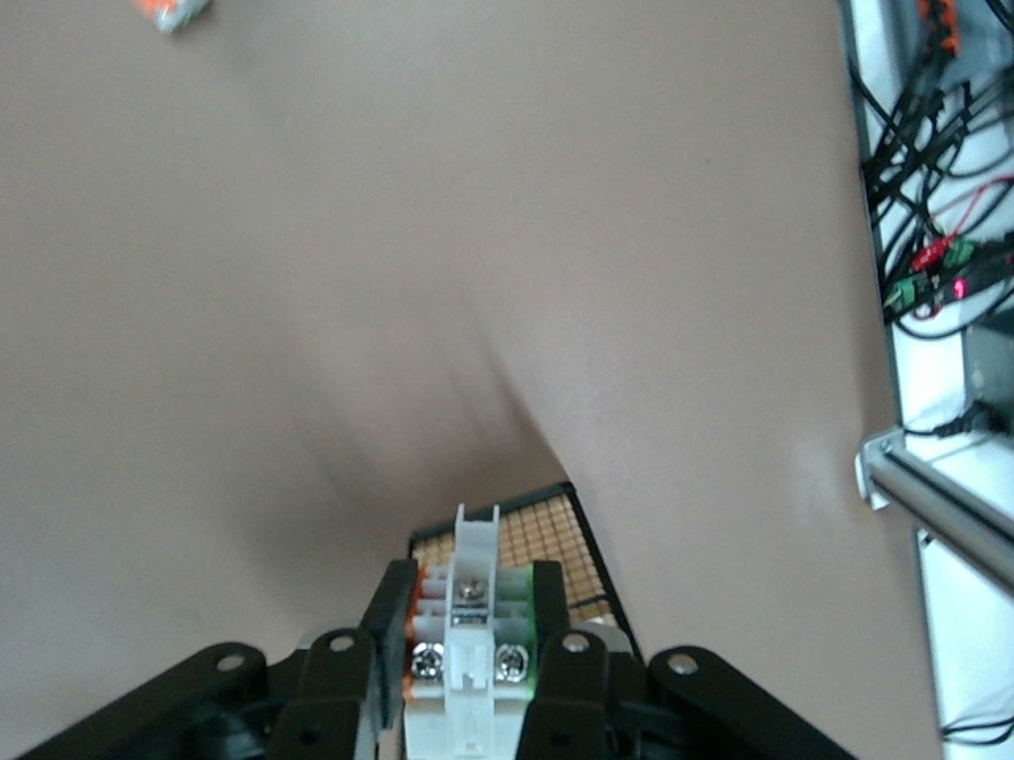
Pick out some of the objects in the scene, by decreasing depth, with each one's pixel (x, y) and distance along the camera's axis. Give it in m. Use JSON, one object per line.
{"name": "metal rod", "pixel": [976, 531], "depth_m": 0.476}
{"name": "orange and white object", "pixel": [469, 680], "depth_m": 0.133}

